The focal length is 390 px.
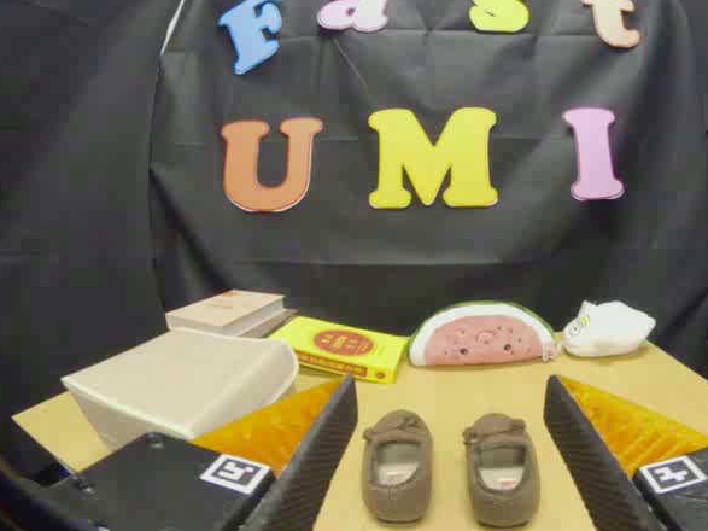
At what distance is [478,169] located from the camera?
990mm

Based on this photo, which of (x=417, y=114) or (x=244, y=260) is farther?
(x=244, y=260)

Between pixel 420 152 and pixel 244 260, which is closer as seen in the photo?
pixel 420 152

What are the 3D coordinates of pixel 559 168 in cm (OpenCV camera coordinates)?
(55.3, -29.9, 92.4)

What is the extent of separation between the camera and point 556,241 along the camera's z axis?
95.8 centimetres

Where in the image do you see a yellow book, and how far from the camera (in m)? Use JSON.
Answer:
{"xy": [340, 349], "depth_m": 0.776}

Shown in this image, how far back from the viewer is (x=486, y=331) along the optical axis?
2.404ft

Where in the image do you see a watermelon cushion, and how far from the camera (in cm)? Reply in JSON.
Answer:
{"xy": [483, 337], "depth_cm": 73.3}

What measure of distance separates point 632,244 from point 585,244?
14.9 centimetres

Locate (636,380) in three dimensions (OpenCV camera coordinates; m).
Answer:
(0.488, 0.274, 0.550)

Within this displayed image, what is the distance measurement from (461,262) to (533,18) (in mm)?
904

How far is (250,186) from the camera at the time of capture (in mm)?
1159

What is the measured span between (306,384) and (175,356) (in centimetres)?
30.7

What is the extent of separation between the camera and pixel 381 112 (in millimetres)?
1037

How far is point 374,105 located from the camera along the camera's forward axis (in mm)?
1036

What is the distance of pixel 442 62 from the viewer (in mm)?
965

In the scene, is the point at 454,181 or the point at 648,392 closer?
the point at 648,392

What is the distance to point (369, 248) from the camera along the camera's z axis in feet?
3.585

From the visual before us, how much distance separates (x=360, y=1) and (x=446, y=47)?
373 mm

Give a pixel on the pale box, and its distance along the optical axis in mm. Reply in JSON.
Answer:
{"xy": [183, 391], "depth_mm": 379}
